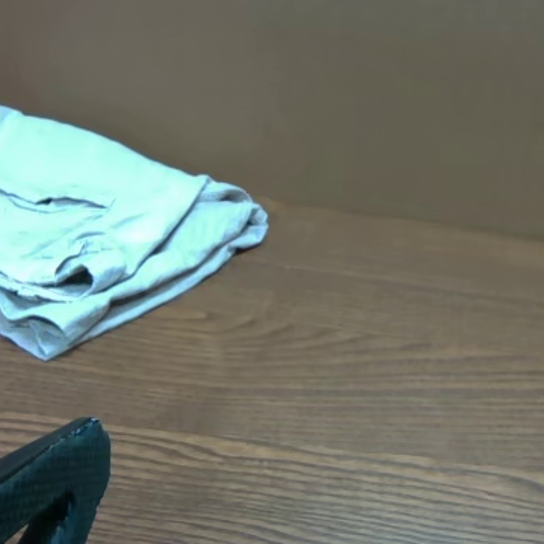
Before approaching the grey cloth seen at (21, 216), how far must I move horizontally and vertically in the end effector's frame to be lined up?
left by 27.1 centimetres, then down by 6.5 centimetres
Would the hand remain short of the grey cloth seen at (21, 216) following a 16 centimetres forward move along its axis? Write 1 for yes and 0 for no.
1
